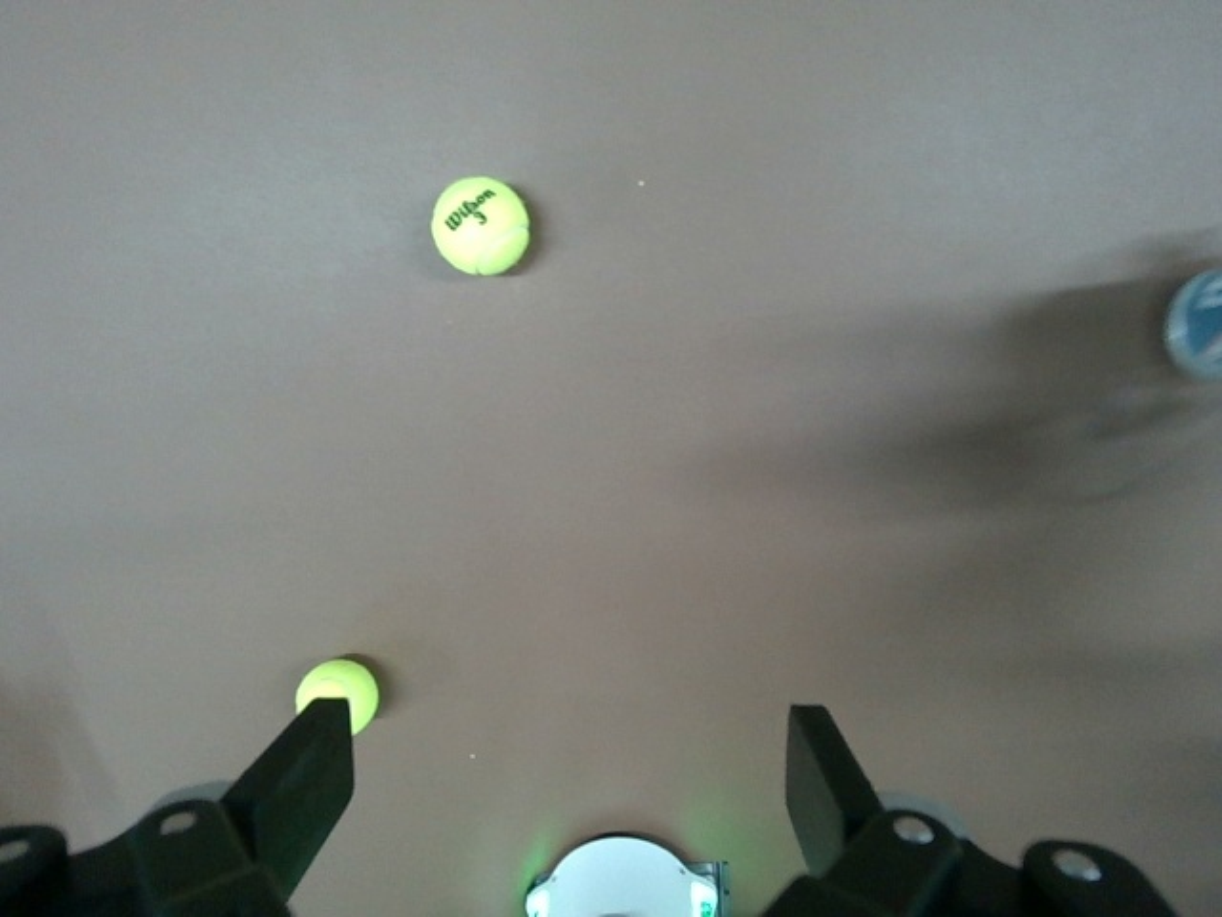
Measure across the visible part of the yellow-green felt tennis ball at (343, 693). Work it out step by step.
True size ≈ 6.5 cm
Endpoints: (306, 678), (377, 707)
Size in pixels = √((377 - 306)² + (707 - 678)²) = 77 px
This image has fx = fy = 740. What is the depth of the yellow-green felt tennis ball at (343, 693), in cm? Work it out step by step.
Distance = focal length × true size / size in pixels = 740 × 6.5 / 77 = 62.5 cm
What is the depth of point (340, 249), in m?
0.57
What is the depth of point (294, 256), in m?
0.58
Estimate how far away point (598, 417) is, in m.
0.61
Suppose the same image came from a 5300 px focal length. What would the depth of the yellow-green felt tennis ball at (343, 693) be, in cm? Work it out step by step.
Distance = focal length × true size / size in pixels = 5300 × 6.5 / 77 = 447.4 cm
